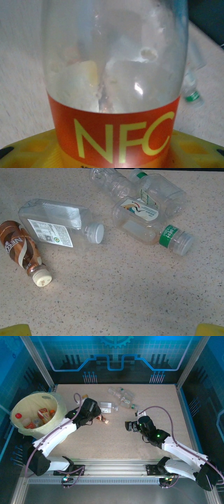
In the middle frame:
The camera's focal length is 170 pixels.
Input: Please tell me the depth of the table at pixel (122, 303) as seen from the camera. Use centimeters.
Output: Roughly 28.3 cm.
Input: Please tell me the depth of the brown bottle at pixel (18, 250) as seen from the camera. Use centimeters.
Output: Roughly 31.3 cm.
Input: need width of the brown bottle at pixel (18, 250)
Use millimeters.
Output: Close to 51 mm.
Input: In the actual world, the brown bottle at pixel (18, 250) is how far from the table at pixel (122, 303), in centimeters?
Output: It's about 21.9 cm.
